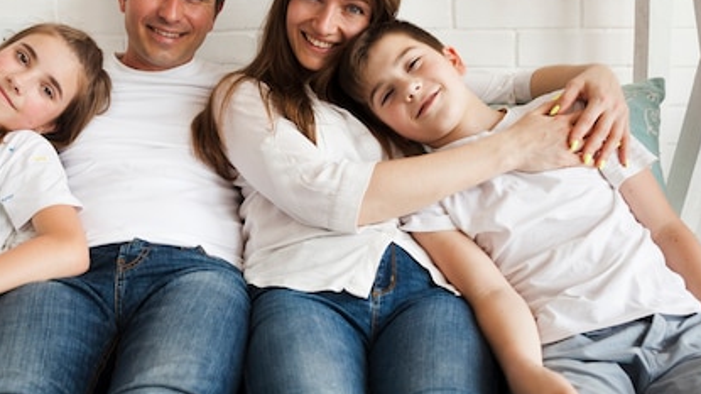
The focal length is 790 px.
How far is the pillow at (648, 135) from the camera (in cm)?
165.5
